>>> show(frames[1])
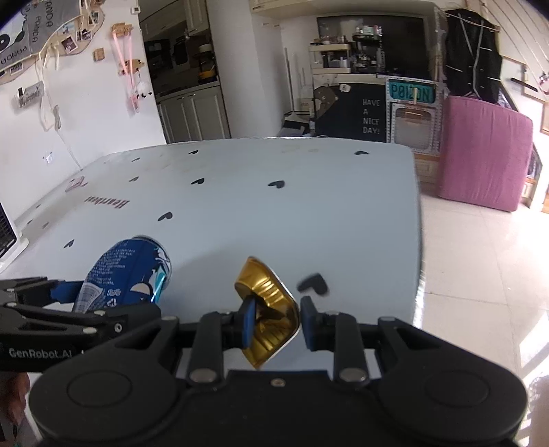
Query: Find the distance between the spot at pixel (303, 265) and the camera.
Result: 0.24 meters
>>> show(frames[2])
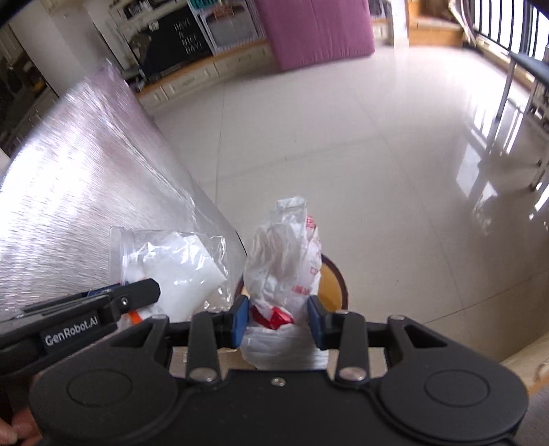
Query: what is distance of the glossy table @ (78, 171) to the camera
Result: 0.28 meters
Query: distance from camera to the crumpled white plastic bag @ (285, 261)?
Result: 0.13 meters
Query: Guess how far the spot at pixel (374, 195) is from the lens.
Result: 0.90 meters
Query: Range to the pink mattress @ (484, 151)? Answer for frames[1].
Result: 1.25 meters
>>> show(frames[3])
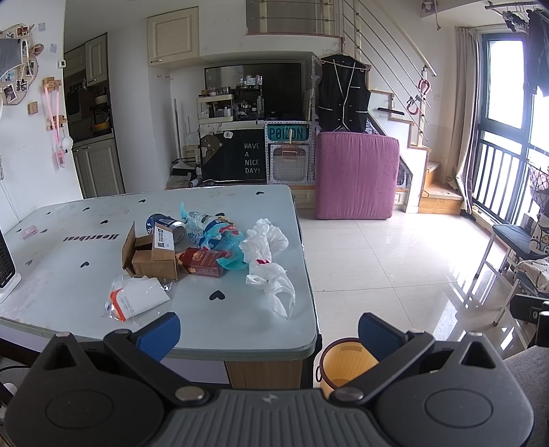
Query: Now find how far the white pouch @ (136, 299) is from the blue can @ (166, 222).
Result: 0.22 meters
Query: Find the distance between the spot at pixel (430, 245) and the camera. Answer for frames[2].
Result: 0.75 meters
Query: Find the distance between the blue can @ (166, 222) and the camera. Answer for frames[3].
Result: 0.57 meters
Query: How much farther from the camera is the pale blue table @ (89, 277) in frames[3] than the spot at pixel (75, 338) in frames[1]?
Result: 0.40 meters
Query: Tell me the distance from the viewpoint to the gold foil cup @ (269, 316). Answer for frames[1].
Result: 0.13 meters
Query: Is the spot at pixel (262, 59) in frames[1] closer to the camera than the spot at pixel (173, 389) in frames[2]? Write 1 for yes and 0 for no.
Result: 0
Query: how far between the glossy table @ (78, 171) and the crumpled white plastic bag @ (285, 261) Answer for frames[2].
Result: 0.35 meters
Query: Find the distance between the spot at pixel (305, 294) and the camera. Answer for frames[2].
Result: 0.13 meters
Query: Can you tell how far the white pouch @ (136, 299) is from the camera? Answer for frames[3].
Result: 0.38 meters
